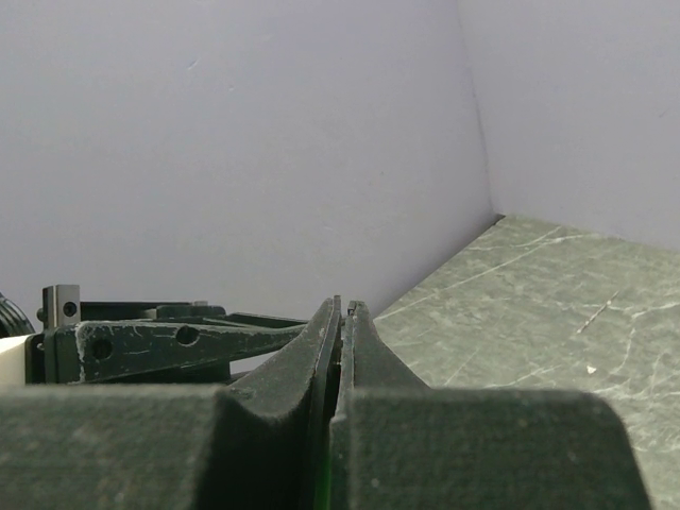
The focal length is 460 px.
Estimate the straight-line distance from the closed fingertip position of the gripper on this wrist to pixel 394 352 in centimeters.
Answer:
56.5

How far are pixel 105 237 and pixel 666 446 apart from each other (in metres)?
0.65

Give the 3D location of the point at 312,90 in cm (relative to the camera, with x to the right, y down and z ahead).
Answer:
(-3.7, -23.1, 64.8)

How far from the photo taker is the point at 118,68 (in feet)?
1.70

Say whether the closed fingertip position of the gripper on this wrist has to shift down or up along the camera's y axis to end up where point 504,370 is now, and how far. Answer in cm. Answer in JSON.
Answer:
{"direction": "down", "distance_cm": 13.4}

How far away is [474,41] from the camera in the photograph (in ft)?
2.51

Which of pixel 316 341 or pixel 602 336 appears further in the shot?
pixel 602 336

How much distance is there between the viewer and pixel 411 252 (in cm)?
83.3

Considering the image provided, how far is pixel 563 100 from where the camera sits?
0.69 m

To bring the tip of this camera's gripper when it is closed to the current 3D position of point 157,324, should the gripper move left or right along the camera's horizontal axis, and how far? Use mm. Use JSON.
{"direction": "left", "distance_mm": 74}

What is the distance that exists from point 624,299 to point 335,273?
1.399ft

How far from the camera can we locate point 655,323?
57.4cm

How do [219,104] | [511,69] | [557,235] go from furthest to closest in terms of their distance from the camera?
[557,235] > [511,69] > [219,104]

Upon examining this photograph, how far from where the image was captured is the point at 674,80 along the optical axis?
1.828 feet

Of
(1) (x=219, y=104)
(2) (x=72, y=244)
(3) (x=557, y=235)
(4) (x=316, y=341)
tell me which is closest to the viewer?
(4) (x=316, y=341)

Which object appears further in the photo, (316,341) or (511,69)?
(511,69)

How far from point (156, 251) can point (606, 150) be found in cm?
65.9

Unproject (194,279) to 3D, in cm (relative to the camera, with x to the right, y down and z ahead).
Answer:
(-19.2, 3.3, 62.4)

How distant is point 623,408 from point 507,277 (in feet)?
0.94

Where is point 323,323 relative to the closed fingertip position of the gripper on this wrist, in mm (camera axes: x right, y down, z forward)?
(-6, 0, -30)

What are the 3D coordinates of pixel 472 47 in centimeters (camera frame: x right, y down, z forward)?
(22.7, -35.6, 77.4)

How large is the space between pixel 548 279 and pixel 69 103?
68.1 cm

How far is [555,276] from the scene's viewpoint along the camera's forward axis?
71.1cm

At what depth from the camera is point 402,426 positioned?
0.03m

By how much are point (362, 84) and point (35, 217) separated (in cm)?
45.9

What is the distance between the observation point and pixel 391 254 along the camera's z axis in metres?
0.81

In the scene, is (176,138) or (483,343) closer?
(176,138)
